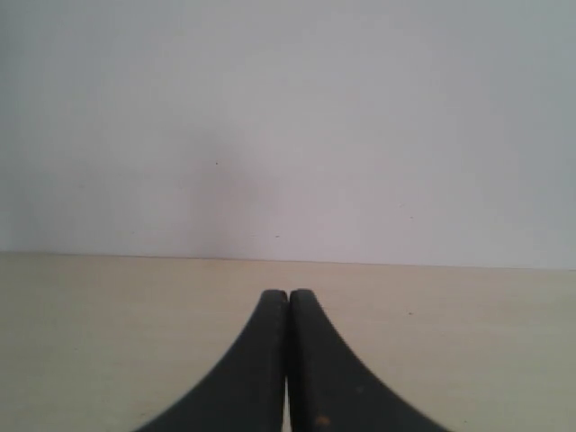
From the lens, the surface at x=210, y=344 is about 0.51 m away.
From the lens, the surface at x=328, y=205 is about 0.68 m away.
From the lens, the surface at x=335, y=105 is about 0.63 m away.
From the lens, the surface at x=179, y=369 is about 0.47 m away.
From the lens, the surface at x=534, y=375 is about 0.45 m away.
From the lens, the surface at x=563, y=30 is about 0.56 m away.
